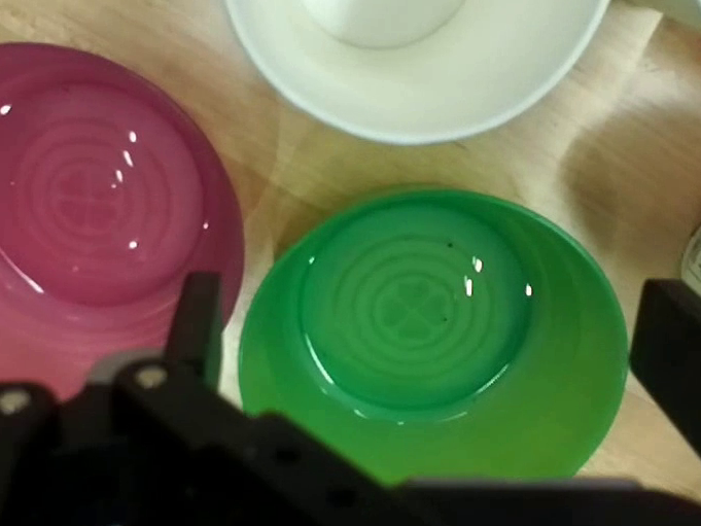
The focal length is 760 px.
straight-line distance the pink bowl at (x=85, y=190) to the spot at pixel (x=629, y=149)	18.8 centimetres.
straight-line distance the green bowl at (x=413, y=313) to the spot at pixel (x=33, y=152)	14.7 centimetres.
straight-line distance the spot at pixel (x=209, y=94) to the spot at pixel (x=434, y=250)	9.6 centimetres.
